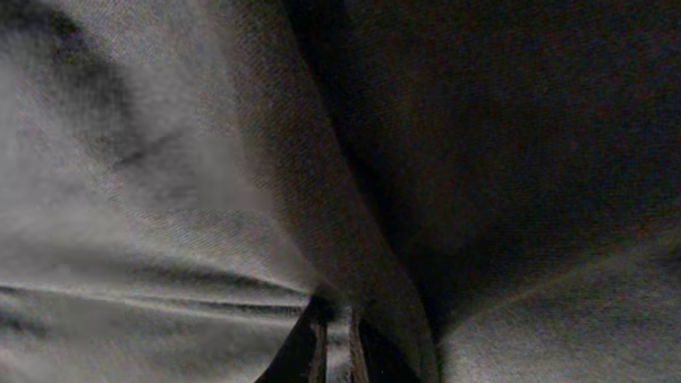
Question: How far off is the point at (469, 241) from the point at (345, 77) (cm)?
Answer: Approx. 4.2 cm.

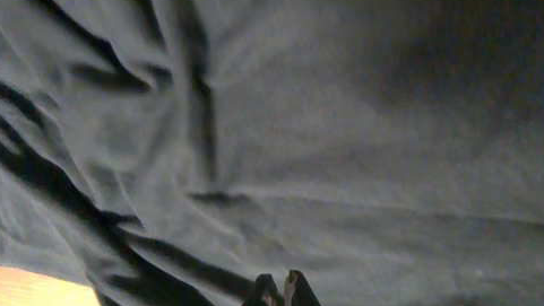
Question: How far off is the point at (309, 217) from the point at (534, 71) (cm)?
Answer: Approx. 9.9 cm.

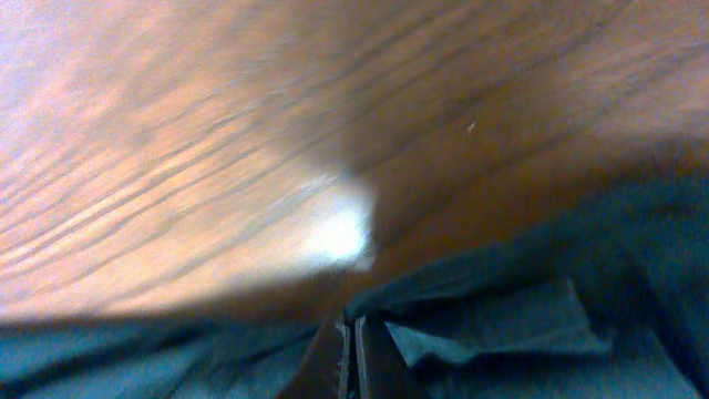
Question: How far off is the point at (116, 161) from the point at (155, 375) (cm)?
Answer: Approx. 9.5 cm.

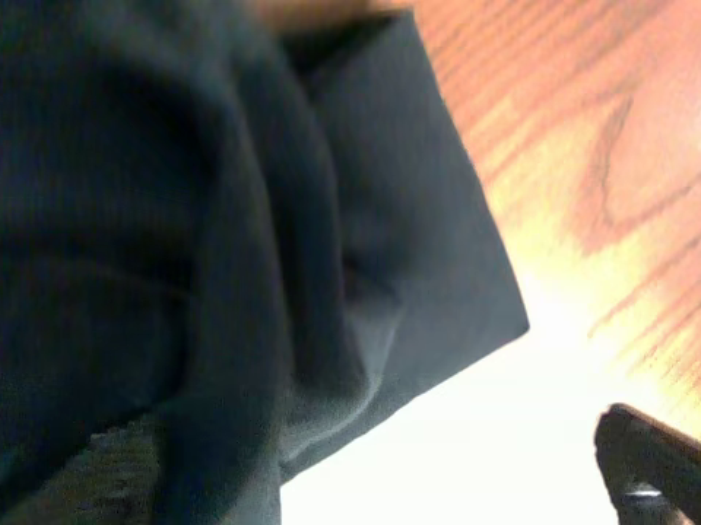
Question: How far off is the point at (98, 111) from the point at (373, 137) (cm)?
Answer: Approx. 8.2 cm.

